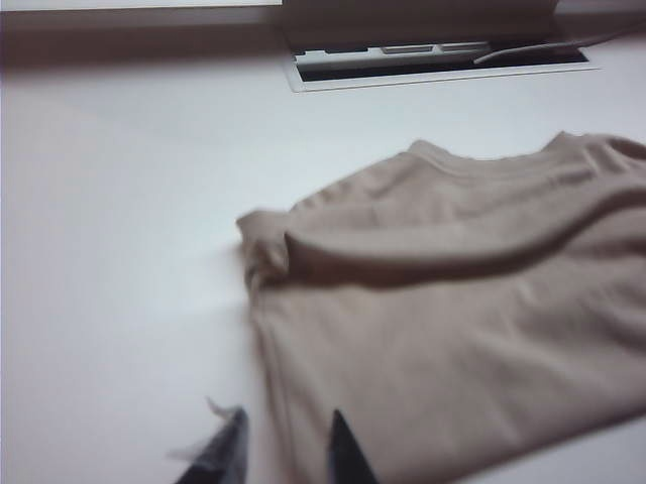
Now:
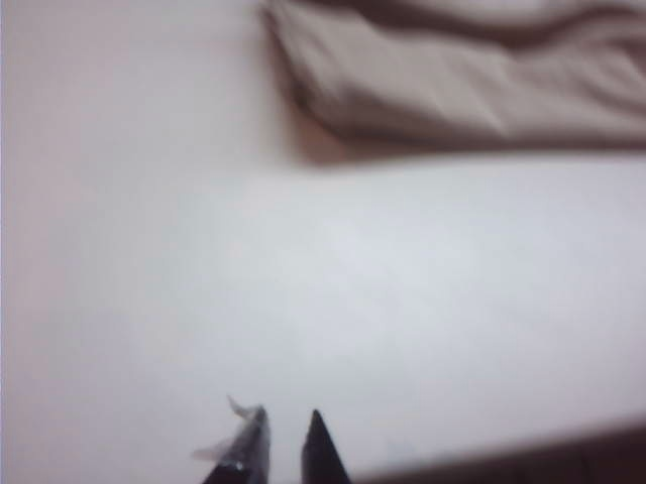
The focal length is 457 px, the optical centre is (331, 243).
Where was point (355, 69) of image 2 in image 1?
hidden
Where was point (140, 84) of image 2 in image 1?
[94, 445]
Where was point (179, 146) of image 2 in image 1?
out of view
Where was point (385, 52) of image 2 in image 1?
[373, 374]
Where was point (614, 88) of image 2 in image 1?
[625, 316]
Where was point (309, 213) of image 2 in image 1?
out of view
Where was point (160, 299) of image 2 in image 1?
out of view
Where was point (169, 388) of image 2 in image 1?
out of view
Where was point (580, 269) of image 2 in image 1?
out of view
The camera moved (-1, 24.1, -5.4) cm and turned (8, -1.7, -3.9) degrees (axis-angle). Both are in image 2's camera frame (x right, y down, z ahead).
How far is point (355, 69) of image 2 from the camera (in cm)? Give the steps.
In image 1: hidden, so can't triangulate
Depth ≈ 27.4 cm
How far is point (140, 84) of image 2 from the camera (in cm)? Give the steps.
In image 1: (94, 445)
Lens distortion: small
Without the rotation = (94, 445) rotated by (-8, 1.7, 3.9) degrees = (78, 505)
Parallax in y = 505 − 84 = 421 px
Pixels from centre = 505 − 243 = 262 px
Depth = (focal length × move down − pixels from centre × move ahead) ÷ parallax = (457 × 24.1 − 262 × (-5.4)) ÷ 421 = (11013.7 − (-1414.8)) ÷ 421 = 12428.5 ÷ 421 = 29.5 cm
